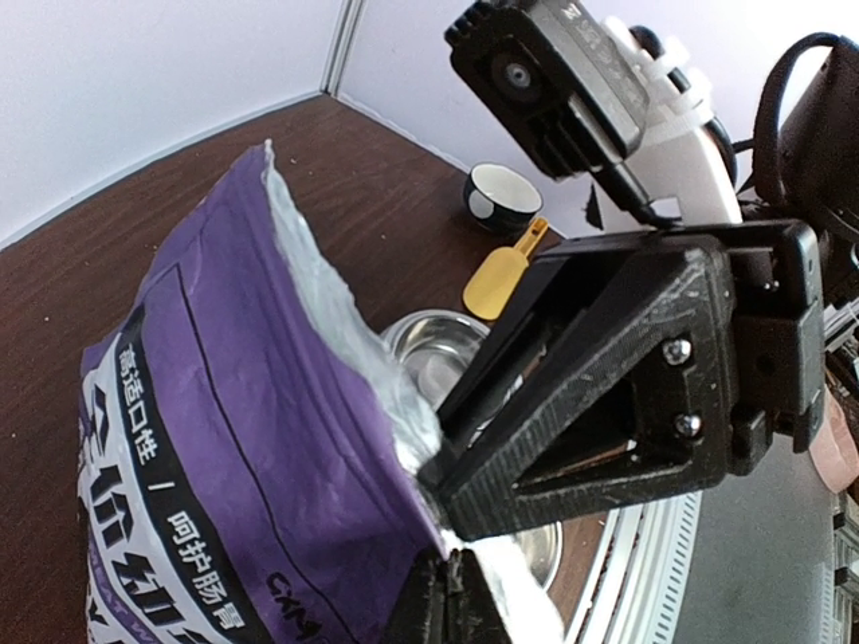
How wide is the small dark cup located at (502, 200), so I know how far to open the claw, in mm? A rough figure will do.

105

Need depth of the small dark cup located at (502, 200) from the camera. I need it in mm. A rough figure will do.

613

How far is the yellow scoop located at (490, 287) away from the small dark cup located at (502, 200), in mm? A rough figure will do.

155

